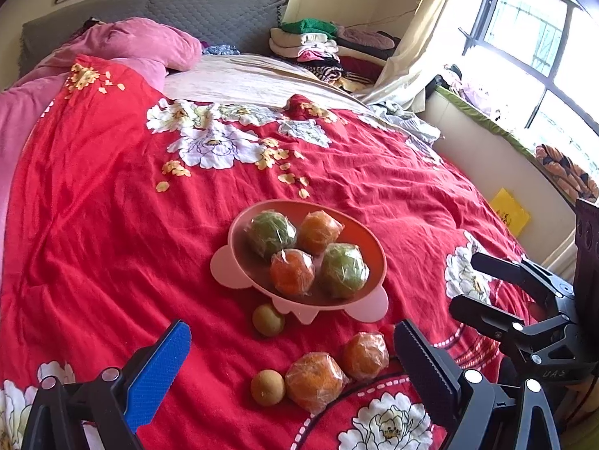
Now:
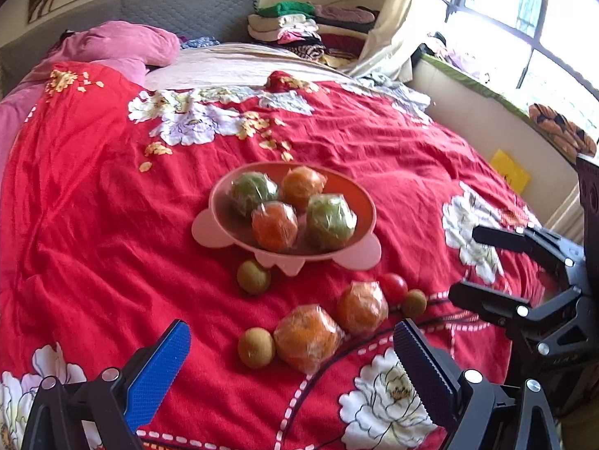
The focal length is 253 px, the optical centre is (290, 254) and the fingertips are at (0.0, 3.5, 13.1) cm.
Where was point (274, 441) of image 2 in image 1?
out of view
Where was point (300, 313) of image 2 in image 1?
[312, 360]
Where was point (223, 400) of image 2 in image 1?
[236, 434]
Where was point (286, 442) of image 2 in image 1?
out of view
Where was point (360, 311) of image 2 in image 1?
[365, 360]
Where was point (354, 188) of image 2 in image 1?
[367, 236]
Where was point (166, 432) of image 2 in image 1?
out of view
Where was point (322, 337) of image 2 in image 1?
[330, 383]
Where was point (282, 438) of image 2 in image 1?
out of view
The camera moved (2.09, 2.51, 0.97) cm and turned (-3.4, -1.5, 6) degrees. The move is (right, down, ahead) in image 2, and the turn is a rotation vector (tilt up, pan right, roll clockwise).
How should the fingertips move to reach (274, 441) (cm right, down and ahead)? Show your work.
Match in image 1: out of view, so can't triangulate
Depth ~ 12.2 cm
Right of the camera ~ -1.0 cm
Down from the camera ~ 11.3 cm
From the fingertips = (right, down, depth) - fingertips = (-1.0, 11.3, 12.2) - (0.0, 3.5, 13.1) = (-1.0, 7.8, -0.9) cm
Between the fingers? no
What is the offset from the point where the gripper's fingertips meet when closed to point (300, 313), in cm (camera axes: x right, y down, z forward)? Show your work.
Match in image 1: (312, 360)
Lens distortion: small
With the camera's turn undone = (312, 360) rotated by (3.4, 1.5, -6) degrees = (328, 340)
Disparity in x = 328 - 300 = 28 px
Pixels from centre = 328 - 290 = 38 px
Depth = (focal length * move right - pixels from centre * move ahead) / disparity = (253 * 2.09 - 38 * 0.97) / 28 = (528.77 - 36.86) / 28 = 491.91 / 28 = 17.6 cm
Right of the camera = (x - centre x) * depth / focal length = (300 - 290) * 17.6 / 253 = 0.7 cm
Down from the camera = (y - centre y) * depth / focal length = (313 - 254) * 17.6 / 253 = 4.1 cm
From the fingertips = (right, down, depth) - fingertips = (0.7, 4.1, 17.6) - (0.0, 3.5, 13.1) = (0.7, 0.6, 4.5) cm
Between the fingers? no
